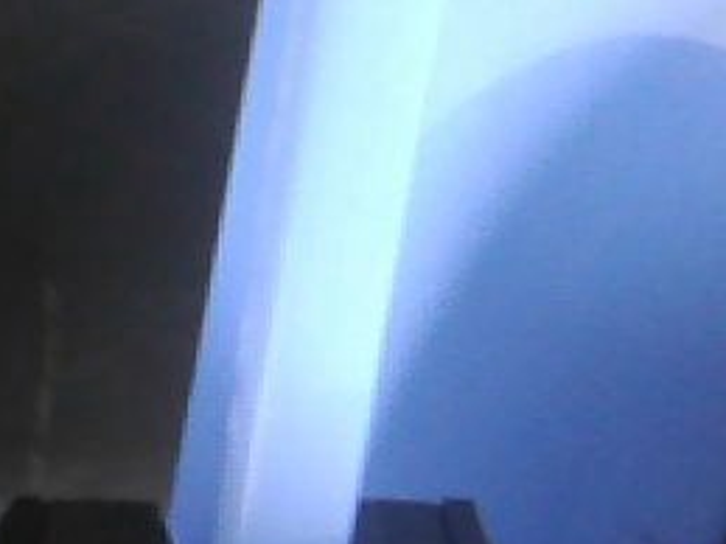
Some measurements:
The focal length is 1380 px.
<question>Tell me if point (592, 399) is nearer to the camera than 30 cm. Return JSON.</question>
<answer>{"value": true}</answer>
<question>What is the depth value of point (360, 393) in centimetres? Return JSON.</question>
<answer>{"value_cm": 9.6}</answer>
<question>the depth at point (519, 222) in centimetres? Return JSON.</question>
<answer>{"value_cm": 16.3}</answer>
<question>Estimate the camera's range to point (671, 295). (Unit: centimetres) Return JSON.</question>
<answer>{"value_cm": 17.9}</answer>
